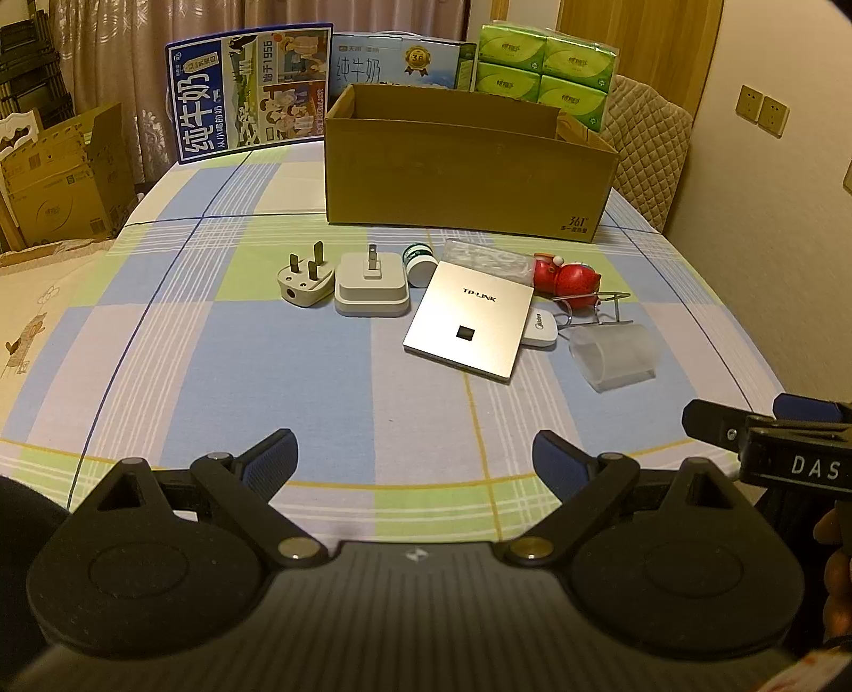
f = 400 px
For a viewer looking at a mirror reflection of this photo, which item sits on the right-hand side, the white Midea dongle or the three-pin plug? The three-pin plug.
If the image were rotated 180 degrees, which side of the red toy would the white charger be on, left or right? Right.
Shove the frosted plastic cup toward the three-pin plug: does it go left or right in this picture? Left.
Centered and lined up on top of the white charger, would the open cardboard box @ 469,176 extend past both ends of it? Yes.
If the frosted plastic cup were shoved to the left across the picture, would it head toward the middle or the edge? The middle.
